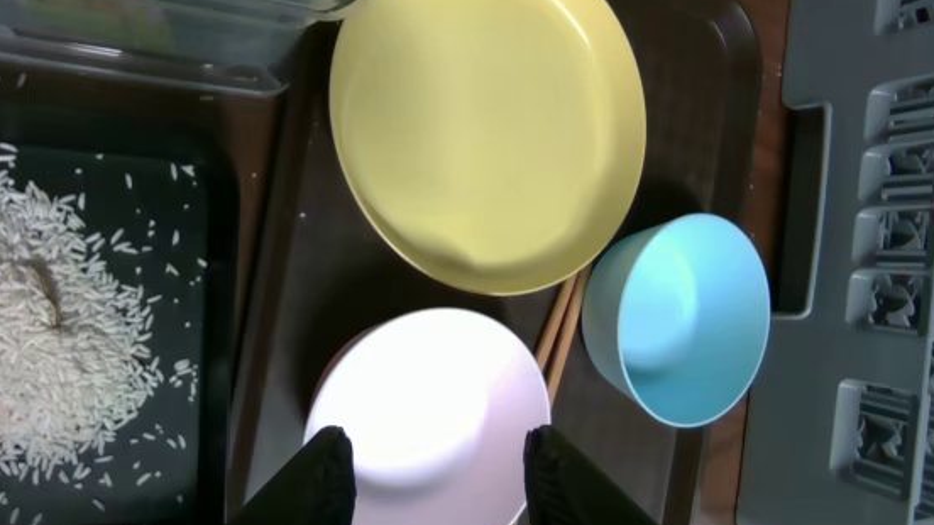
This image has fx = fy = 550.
### Before approaching the black tray at (60, 138), how far must I move horizontally and vertically to be lined up, in cm?
The offset is 15.0cm left and 2.0cm up.

### How close are the fingertips to the white bowl at (432, 392), distance-wise, in cm?
Roughly 19.6cm.

### How far does the TCP still need to travel forward to reach the level of the black tray at (60, 138), in cm?
Around 14.7cm to go.

